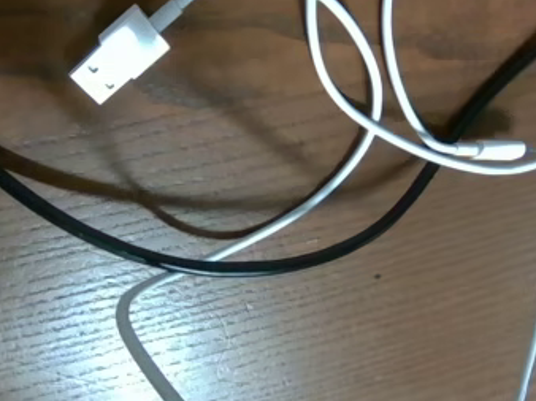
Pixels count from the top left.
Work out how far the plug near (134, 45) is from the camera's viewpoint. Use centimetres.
It's about 13.7 cm away.
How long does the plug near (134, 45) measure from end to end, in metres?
Somewhere around 0.025 m.
